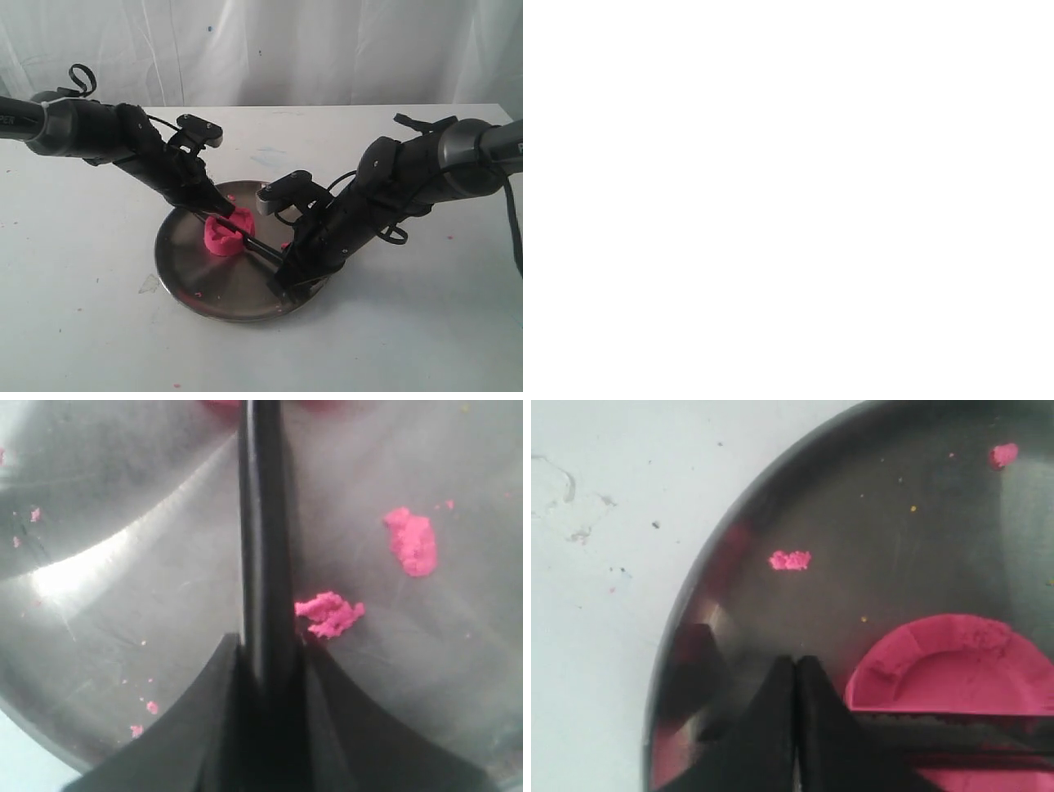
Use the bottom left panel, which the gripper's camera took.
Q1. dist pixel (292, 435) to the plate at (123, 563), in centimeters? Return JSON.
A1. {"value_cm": 7.1}

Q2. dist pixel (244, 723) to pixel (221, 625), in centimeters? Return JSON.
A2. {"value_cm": 3.8}

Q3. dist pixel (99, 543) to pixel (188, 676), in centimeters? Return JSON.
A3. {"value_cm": 5.6}

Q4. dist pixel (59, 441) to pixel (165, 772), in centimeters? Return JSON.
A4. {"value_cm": 12.6}

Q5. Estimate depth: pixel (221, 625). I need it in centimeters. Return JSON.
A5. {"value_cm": 13.1}

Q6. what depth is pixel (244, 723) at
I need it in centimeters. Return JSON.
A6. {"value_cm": 10.1}

